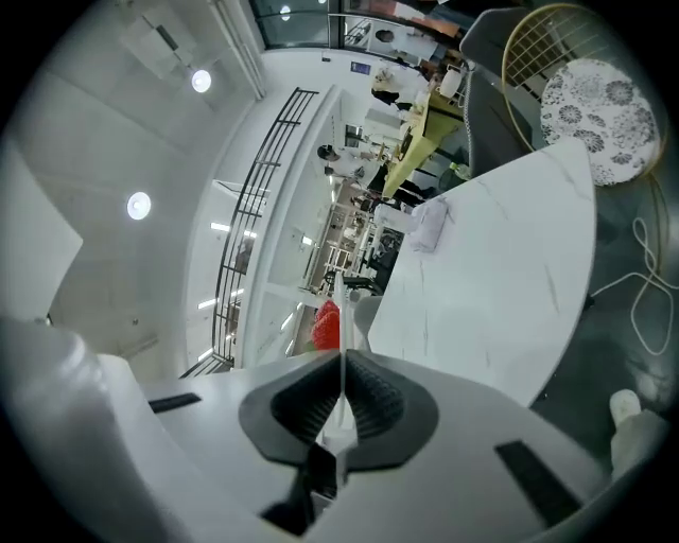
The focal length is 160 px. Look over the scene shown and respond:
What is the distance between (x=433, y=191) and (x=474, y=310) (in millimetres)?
2639

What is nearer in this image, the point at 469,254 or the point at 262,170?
the point at 469,254

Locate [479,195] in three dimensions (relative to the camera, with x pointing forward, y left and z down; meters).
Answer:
(0.319, -0.355, -0.199)

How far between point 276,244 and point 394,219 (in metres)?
3.19

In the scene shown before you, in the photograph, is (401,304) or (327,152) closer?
(401,304)

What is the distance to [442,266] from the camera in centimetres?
42.5

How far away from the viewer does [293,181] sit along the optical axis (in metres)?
3.25

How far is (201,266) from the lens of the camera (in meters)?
4.78

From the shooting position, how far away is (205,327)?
215.10 inches

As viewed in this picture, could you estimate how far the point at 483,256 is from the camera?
0.28 metres

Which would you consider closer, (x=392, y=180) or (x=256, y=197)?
(x=392, y=180)

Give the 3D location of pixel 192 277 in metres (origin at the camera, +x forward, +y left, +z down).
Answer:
(4.470, 5.323, 0.191)

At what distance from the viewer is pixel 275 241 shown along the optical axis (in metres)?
3.33

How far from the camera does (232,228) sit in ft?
11.53

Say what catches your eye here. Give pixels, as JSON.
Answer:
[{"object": "strawberries", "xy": [327, 326]}, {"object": "plate", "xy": [342, 309]}]

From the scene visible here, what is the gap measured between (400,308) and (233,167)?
5.28 meters

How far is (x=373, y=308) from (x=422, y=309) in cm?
80.7

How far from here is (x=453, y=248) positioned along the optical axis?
395 millimetres
